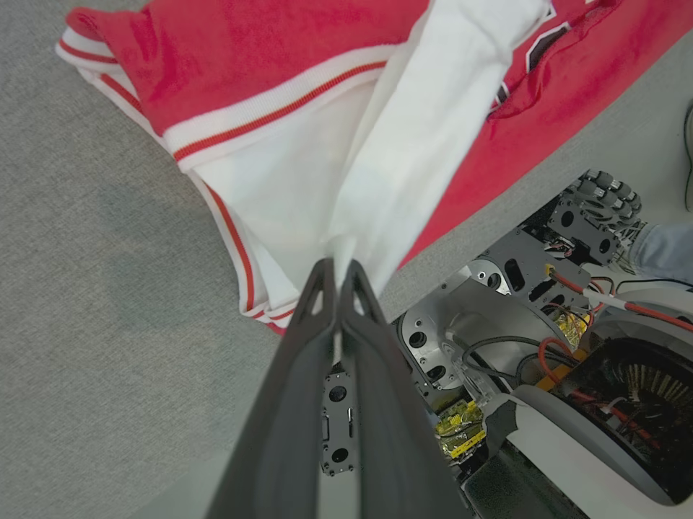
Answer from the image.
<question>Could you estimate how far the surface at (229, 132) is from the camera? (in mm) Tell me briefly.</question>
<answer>The depth is 143 millimeters.</answer>
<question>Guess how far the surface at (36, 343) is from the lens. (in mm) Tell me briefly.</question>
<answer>171 millimeters from the camera.</answer>
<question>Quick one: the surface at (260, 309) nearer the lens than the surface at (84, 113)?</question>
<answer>No</answer>
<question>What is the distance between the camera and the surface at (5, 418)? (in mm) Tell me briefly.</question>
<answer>The camera is 178 millimeters from the surface at (5, 418).</answer>
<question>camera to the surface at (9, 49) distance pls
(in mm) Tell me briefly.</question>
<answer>About 131 millimeters from the camera.</answer>
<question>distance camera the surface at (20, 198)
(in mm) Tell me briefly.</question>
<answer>Close to 148 millimeters.</answer>
